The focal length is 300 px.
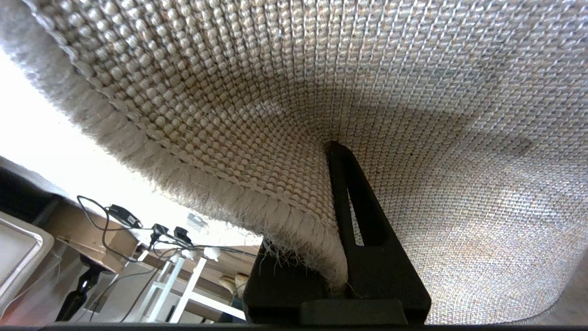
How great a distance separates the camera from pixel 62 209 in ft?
3.09

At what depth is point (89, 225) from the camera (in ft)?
3.14

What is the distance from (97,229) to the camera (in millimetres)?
961

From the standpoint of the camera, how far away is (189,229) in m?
0.70
